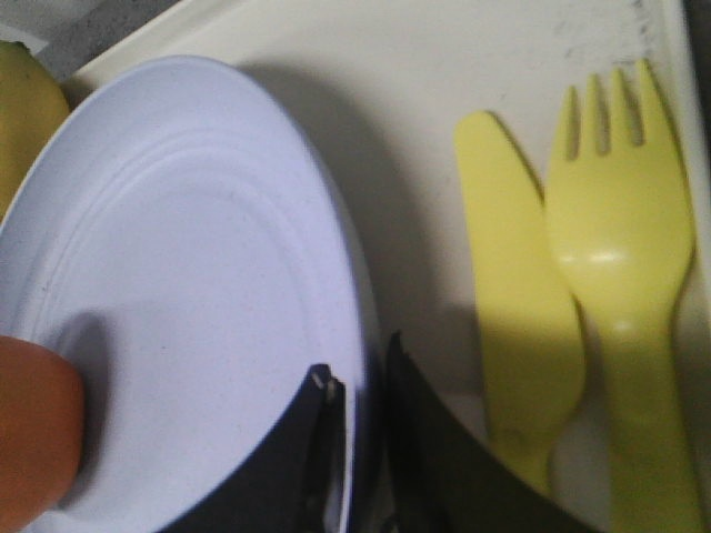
How far in front of the end effector tip, along its axis, is the plate at pixel (181, 254), in mm? Return JSON.
Answer:
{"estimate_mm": 79}
What's the horizontal offset of the plate at pixel (181, 254) from the tool tip in this view, in mm? Return JSON. Positive means right.
Answer:
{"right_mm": -63}
